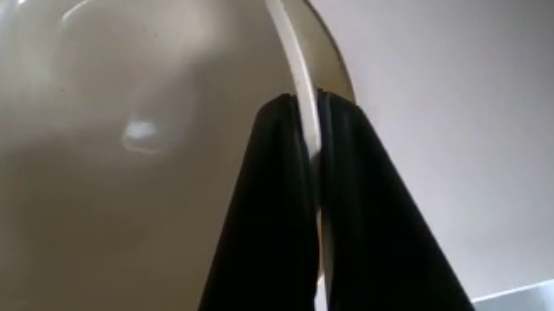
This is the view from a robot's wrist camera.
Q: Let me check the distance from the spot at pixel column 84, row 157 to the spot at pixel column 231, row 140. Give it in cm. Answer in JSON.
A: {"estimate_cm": 5.3}
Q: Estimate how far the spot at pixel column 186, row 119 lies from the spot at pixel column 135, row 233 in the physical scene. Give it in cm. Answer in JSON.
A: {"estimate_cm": 4.1}
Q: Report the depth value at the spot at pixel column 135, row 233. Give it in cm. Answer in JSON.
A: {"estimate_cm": 18.2}
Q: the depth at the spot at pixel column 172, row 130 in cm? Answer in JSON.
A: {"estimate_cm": 18.0}
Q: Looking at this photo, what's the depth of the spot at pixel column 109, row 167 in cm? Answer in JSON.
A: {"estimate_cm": 18.4}
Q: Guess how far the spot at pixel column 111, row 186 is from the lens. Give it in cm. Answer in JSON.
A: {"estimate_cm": 18.4}
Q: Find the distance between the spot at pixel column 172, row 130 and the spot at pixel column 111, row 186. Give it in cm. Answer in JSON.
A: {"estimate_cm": 2.8}
